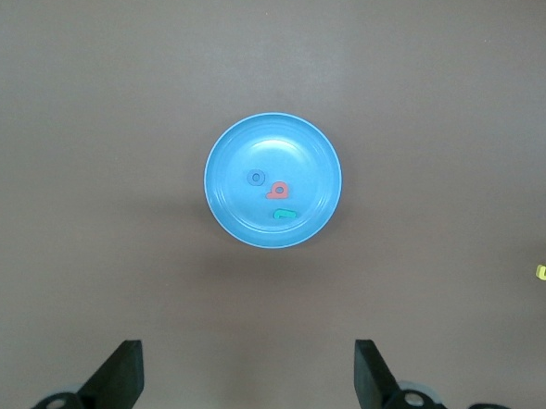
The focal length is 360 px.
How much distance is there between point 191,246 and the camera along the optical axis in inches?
22.03

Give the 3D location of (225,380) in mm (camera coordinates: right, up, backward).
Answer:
(-82, -305, -611)

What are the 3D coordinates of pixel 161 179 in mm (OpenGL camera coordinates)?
(-166, 38, -538)

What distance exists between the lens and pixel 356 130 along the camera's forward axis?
0.531 m

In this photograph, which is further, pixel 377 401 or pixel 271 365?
pixel 271 365

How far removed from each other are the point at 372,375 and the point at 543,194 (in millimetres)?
589

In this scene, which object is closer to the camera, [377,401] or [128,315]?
[377,401]

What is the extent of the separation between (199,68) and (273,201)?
21.8cm

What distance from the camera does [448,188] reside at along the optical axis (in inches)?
21.69

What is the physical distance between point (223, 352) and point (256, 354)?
55 millimetres

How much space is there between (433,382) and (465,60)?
531 mm

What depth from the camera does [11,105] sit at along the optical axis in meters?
0.511

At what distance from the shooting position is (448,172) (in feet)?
1.791

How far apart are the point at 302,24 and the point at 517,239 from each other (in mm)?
471

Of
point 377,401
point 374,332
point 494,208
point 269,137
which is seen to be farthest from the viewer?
point 374,332

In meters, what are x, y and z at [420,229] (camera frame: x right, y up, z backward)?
(0.232, -0.040, -0.563)

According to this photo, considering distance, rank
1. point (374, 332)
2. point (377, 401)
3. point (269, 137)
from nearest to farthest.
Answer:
1. point (377, 401)
2. point (269, 137)
3. point (374, 332)

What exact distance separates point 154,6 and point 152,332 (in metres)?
0.494

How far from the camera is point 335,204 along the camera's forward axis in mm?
527

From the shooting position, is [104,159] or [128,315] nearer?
[104,159]

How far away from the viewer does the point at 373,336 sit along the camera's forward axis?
0.599 m

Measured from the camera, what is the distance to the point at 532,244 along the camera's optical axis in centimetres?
57.3

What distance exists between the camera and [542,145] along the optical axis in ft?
1.777
